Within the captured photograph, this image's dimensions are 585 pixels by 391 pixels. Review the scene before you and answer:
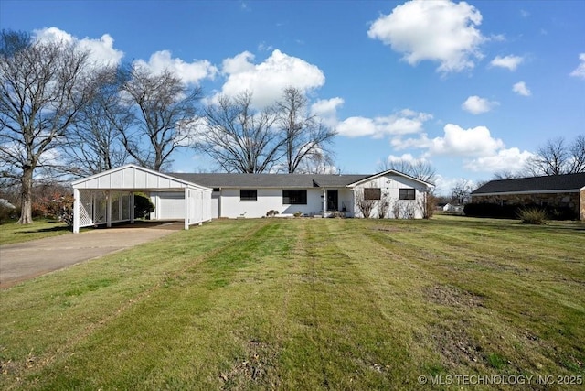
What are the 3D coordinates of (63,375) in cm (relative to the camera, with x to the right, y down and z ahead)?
(-212, 167, 306)

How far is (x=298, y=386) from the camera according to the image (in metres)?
2.83

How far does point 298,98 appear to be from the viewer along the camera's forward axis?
4341 centimetres

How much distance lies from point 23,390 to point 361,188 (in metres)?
24.3

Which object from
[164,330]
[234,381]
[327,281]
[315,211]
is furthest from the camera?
[315,211]

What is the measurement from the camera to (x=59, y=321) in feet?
14.2

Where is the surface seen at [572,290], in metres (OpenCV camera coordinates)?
(4.53, 1.54, 5.34)

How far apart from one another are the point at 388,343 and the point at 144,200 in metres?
25.2

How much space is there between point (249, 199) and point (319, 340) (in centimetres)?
2360

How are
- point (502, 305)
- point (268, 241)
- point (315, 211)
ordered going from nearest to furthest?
point (502, 305) → point (268, 241) → point (315, 211)

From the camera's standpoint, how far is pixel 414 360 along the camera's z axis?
3236 mm

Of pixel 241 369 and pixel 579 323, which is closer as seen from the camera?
pixel 241 369

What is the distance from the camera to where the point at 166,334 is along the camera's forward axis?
3.84 m

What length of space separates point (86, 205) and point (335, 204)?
17530 mm

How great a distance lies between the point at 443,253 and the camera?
9086 millimetres

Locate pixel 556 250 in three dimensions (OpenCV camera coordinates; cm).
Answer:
(746, 155, 933)

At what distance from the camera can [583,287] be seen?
5535mm

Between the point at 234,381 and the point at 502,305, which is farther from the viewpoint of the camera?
the point at 502,305

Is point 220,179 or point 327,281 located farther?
point 220,179

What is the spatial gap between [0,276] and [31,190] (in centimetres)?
2345

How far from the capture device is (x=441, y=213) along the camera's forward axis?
1495 inches

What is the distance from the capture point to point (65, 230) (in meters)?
18.2

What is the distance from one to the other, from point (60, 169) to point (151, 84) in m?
13.8
